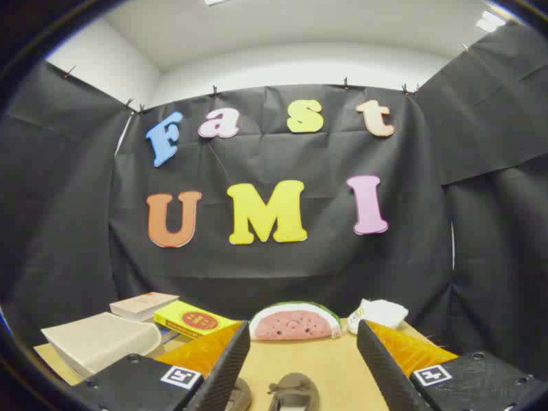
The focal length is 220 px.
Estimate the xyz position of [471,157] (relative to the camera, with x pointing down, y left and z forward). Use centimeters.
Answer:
(-28.7, -88.7, 69.8)

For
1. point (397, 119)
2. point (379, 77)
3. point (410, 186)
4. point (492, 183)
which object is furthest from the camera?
point (379, 77)

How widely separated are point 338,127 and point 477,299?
48.94 inches

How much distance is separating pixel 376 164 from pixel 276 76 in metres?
1.00

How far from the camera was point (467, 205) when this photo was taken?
2.418ft

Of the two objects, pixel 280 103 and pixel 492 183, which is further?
pixel 280 103

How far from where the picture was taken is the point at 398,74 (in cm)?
118.5

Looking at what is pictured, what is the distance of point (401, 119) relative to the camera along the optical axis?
3.471 ft

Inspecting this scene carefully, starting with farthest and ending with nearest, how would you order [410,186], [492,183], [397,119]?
1. [397,119]
2. [410,186]
3. [492,183]

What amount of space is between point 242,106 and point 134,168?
82.3 cm

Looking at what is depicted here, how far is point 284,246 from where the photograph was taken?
986 mm

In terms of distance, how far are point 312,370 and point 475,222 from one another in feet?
3.11

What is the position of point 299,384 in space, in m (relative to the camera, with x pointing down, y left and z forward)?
(0.362, -0.027, 0.267)

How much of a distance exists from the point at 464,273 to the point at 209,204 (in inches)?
52.18

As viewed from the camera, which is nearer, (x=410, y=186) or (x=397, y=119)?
(x=410, y=186)

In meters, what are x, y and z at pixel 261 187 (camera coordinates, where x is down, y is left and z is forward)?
(-0.100, 0.062, 1.081)

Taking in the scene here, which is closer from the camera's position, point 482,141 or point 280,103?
point 482,141

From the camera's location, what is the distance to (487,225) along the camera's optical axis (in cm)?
61.1

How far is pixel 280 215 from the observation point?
103.0cm

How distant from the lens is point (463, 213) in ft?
2.50

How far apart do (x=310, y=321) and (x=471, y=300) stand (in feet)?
2.59

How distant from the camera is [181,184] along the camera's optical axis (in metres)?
1.19

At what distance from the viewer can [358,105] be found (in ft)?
3.77
